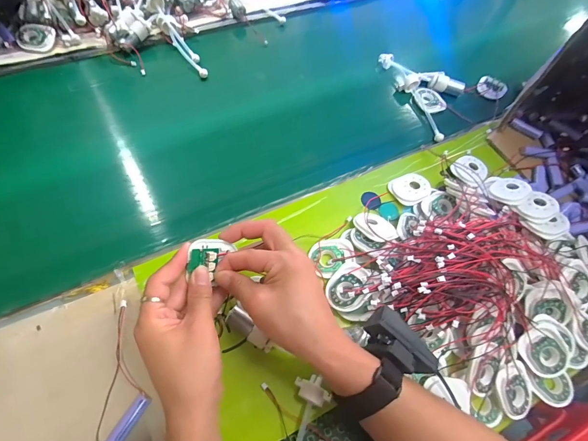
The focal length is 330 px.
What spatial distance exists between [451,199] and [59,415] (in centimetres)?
52.5

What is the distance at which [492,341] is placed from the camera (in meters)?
0.364

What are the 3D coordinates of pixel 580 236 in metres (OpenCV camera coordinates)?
(0.379, 0.023, 0.452)

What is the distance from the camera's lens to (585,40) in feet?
1.900

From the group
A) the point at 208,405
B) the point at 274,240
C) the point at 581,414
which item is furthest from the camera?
the point at 581,414

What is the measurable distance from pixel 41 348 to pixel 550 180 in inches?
28.34

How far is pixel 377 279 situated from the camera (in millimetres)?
379

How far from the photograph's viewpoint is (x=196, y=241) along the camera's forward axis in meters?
0.320

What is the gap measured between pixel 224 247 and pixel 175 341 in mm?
103

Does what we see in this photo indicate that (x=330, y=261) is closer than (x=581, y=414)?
Yes

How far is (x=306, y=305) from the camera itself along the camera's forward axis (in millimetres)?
284

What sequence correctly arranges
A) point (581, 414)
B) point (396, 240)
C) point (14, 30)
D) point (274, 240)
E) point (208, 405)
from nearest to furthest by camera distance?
point (208, 405)
point (274, 240)
point (396, 240)
point (14, 30)
point (581, 414)

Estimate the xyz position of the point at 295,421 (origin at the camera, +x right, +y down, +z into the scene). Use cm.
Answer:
(0.1, 20.7, 33.3)

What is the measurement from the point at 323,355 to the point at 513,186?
0.385m

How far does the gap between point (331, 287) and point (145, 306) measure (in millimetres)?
208

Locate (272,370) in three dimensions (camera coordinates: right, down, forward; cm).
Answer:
(-2.3, 16.1, 34.9)

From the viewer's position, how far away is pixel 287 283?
28.5cm

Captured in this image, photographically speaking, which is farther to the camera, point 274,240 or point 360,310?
point 360,310

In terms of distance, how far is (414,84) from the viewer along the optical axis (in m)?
0.615

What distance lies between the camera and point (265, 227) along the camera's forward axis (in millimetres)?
326

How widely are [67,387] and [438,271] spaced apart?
1.309ft

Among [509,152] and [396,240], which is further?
[509,152]

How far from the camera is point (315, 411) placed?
1.096 ft
